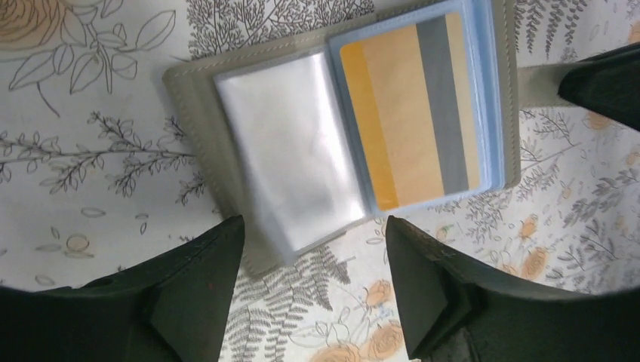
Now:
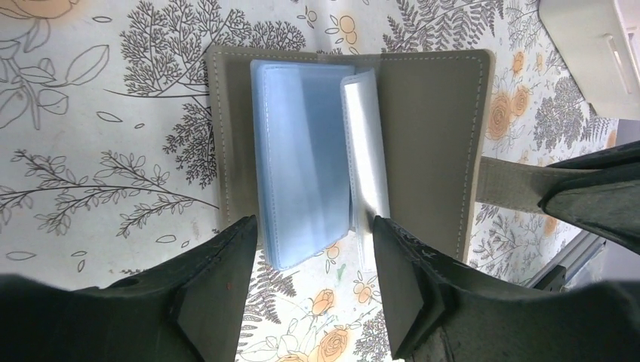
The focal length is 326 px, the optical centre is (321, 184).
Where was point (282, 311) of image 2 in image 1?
[334, 298]
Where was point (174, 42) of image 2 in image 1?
[238, 8]
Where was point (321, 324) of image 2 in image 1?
[375, 317]
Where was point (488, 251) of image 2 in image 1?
[577, 260]
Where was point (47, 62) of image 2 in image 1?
[120, 28]
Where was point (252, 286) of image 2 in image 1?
[304, 268]
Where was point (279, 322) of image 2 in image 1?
[331, 309]
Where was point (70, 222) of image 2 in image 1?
[135, 184]
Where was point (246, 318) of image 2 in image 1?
[297, 301]
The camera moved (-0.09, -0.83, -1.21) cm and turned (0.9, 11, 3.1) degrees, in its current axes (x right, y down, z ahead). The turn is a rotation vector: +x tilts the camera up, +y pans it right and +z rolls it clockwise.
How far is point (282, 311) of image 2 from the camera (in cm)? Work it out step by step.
Match in image 1: (334, 298)
Lens distortion: small
Without the rotation = (334, 298) rotated by (-0.9, -11, -3.1) degrees = (277, 306)
Shift in x = 277 - 282 = -5 px, too small to triangulate
Estimated depth: about 20.1 cm
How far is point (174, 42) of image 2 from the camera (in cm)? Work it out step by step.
Match in image 1: (238, 8)
Lens distortion: small
Without the rotation = (238, 8) rotated by (-0.9, -11, -3.1) degrees = (158, 9)
Shift in y = 9 - 42 = -33 px
Pixels from centre = 9 - 184 = -175 px
Depth = (focal length * move down - pixels from centre * move ahead) / shift = (326 * (-0.83) - (-175) * (-1.21)) / (-33) = (-270.58 - 211.75) / (-33) = -482.33 / (-33) = 14.6 cm
